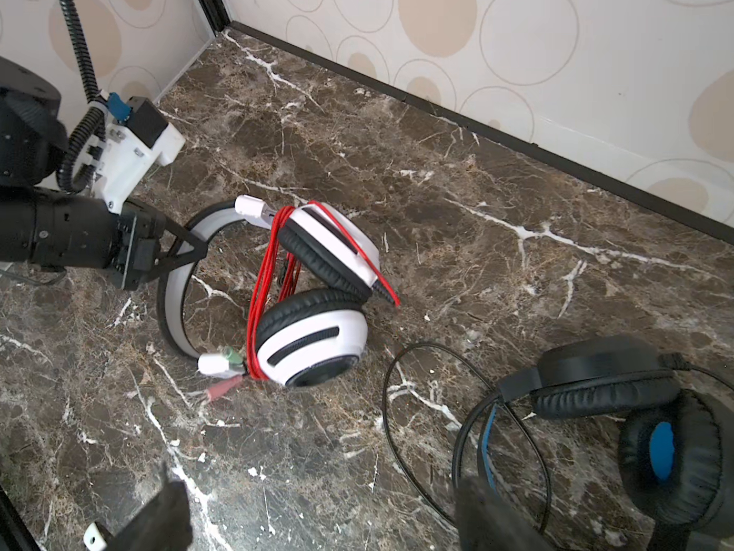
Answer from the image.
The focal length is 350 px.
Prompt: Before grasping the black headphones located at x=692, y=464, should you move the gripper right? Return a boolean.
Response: True

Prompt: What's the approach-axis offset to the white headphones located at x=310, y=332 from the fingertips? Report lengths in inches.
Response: Measured along the approach axis, the fingertips are short of the white headphones located at x=310, y=332 by 6.4 in.

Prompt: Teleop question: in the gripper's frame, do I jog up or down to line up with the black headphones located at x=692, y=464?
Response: In the gripper's own frame, the vertical direction toward the black headphones located at x=692, y=464 is down.

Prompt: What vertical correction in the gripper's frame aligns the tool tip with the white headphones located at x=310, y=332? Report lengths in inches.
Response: The TCP, moving up or down in the gripper frame to center on the white headphones located at x=310, y=332, needs to go 2.2 in down.

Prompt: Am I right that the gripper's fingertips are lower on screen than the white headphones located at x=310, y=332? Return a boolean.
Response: True.

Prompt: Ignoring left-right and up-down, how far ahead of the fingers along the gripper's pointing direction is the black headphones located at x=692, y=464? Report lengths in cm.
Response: Only counting the approach direction, the black headphones located at x=692, y=464 is forward of the fingertip plane by 10.4 cm.

